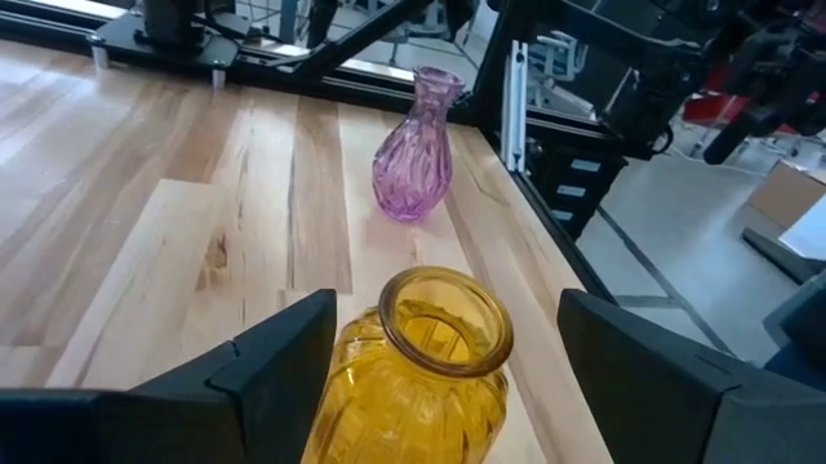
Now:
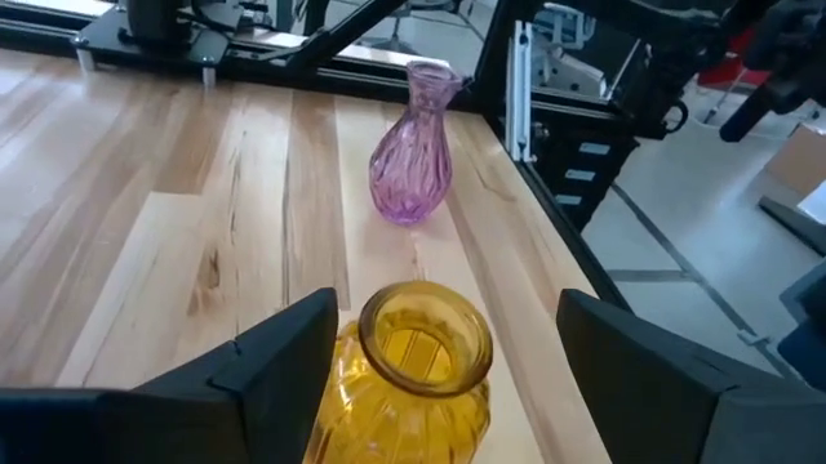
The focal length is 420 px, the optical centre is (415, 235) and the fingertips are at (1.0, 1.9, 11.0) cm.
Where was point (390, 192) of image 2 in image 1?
[392, 188]
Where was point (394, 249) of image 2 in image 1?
[395, 243]
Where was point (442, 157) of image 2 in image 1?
[443, 157]
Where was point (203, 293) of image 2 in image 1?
[211, 271]
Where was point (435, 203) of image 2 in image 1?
[436, 200]
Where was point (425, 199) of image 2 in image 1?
[426, 196]
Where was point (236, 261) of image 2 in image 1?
[243, 244]
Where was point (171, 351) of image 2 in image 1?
[179, 322]
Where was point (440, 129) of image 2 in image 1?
[443, 130]
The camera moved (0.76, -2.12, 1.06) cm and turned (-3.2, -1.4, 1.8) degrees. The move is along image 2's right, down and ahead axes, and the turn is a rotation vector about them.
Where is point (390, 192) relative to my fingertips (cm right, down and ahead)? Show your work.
In image 1: (392, 188)
Lens distortion: small
Corrected for the turn = (392, 188) rotated by (3.2, 1.4, -1.8) degrees = (400, 165)
Parallax in y = 165 - 192 = -27 px
Pixels from centre = 165 - 235 = -70 px
Depth = (focal length × move down - pixels from centre × move ahead) / parallax = (420 × (-2.12) - (-70) × 1.06) / (-27) = (-890.4 - (-74.2)) / (-27) = -816.2 / (-27) = 30.2 cm
Right of the camera = (x - centre x) × depth / focal length = (390 - 415) × 30.2 / 420 = -1.8 cm
Down from the camera = (y - centre y) × depth / focal length = (192 - 235) × 30.2 / 420 = -3.1 cm
From the fingertips = (right, down, depth) - fingertips = (-1.8, -3.1, 30.2) - (1.0, 1.9, 11.0) = (-2.8, -5.0, 19.2) cm
Would the fingertips close on that exact spot? no
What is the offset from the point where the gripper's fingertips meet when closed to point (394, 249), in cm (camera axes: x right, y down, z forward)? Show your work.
In image 1: (395, 243)
Lens distortion: small
Corrected for the turn = (395, 243) rotated by (3.2, 1.4, -1.8) degrees = (405, 220)
Parallax in y = 220 - 249 = -29 px
Pixels from centre = 220 - 235 = -15 px
Depth = (focal length × move down - pixels from centre × move ahead) / parallax = (420 × (-2.12) - (-15) × 1.06) / (-29) = (-890.4 - (-15.9)) / (-29) = -874.5 / (-29) = 30.2 cm
Right of the camera = (x - centre x) × depth / focal length = (394 - 415) × 30.2 / 420 = -1.5 cm
Down from the camera = (y - centre y) × depth / focal length = (249 - 235) × 30.2 / 420 = 1.0 cm
From the fingertips = (right, down, depth) - fingertips = (-1.5, 1.0, 30.2) - (1.0, 1.9, 11.0) = (-2.5, -0.9, 19.2) cm
Would the fingertips close on that exact spot? no
